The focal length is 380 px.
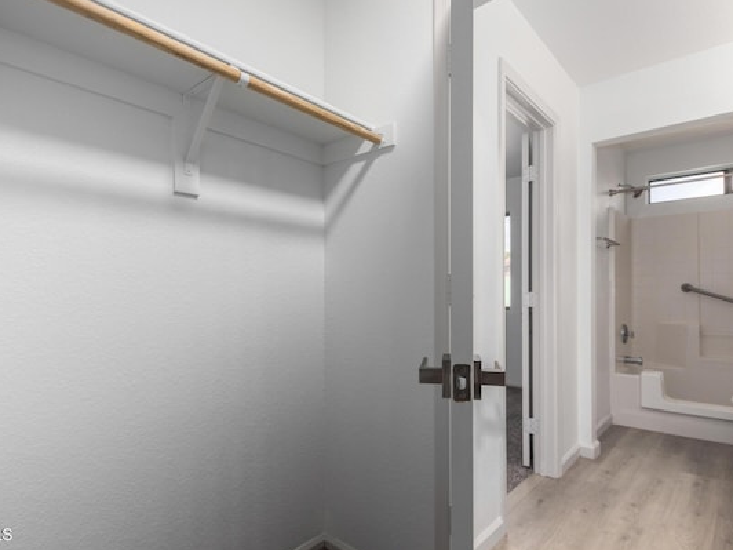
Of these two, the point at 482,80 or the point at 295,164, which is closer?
the point at 482,80

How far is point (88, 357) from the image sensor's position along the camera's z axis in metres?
1.02

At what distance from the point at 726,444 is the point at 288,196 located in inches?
133

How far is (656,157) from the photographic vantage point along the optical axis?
3.58 m

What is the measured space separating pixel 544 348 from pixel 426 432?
3.90ft

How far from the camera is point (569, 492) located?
2082mm

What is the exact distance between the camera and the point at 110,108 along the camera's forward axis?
106cm

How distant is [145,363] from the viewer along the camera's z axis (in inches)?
44.6

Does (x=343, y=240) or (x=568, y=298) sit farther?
(x=568, y=298)

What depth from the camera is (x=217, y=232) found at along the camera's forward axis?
130 centimetres

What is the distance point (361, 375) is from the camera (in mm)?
1535

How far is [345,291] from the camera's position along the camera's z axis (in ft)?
5.22

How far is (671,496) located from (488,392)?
1709mm

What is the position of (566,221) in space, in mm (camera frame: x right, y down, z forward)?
(1256, -341, 2429)

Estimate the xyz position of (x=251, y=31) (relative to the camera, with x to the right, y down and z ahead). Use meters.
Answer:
(-0.43, -0.91, 1.39)

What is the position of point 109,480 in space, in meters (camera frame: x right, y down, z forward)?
(-0.72, 0.57, 1.06)

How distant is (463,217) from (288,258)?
2.94 feet

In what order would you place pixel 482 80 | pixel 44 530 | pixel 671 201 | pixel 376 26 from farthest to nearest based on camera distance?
pixel 671 201
pixel 376 26
pixel 482 80
pixel 44 530

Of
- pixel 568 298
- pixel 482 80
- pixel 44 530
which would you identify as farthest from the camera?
pixel 568 298

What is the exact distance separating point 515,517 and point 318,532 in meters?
0.92

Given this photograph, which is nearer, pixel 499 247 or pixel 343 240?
pixel 499 247

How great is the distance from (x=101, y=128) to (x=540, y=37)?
2.12 metres

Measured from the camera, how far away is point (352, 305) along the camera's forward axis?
5.14 feet
